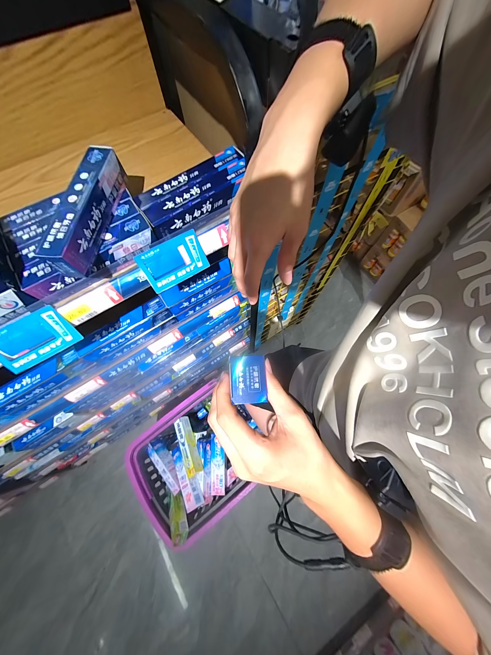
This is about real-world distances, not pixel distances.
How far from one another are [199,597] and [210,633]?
0.131m

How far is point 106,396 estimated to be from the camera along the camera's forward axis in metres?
0.735

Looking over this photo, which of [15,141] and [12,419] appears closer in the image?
[15,141]

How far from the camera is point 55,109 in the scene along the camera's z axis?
1.337 feet

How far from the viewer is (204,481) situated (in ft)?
2.903

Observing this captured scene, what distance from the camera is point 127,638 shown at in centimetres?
99.5

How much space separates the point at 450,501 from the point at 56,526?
1.846m

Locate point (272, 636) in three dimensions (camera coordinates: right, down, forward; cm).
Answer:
(12.4, 141.4, 99.2)

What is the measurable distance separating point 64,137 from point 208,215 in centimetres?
37.1

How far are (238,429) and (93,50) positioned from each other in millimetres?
653

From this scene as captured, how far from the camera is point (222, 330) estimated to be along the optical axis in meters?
0.873

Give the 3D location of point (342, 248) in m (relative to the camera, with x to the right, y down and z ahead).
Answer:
(0.339, -0.278, 0.761)

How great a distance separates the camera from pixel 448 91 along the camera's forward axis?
202 mm

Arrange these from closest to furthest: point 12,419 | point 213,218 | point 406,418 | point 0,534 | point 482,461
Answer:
point 482,461 → point 406,418 → point 213,218 → point 12,419 → point 0,534

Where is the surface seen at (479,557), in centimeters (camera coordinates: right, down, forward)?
(16.5, 16.2, 15.3)

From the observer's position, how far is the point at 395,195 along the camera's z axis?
1.166m

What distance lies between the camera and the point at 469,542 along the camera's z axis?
0.527ft

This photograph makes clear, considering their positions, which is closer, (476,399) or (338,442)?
(476,399)

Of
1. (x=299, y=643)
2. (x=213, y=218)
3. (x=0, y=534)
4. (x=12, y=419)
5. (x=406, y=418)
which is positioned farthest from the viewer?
(x=0, y=534)

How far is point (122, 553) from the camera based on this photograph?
1128mm

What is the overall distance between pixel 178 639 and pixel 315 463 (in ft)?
5.274

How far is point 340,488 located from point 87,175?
48.4 centimetres

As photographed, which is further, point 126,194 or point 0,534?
point 0,534
